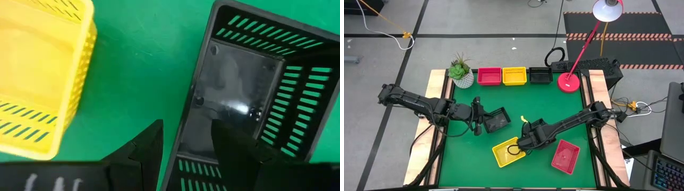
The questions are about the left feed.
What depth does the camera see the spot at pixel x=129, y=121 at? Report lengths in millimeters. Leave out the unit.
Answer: 178
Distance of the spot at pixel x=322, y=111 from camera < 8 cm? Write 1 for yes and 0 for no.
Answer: 0
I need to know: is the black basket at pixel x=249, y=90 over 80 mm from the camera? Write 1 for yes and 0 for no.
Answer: 1
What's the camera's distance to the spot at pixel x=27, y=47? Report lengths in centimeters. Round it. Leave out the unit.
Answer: 15
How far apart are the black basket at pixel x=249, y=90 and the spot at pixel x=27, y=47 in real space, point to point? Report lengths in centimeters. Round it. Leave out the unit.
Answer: 22
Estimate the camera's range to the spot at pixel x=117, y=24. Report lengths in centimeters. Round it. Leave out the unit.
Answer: 16
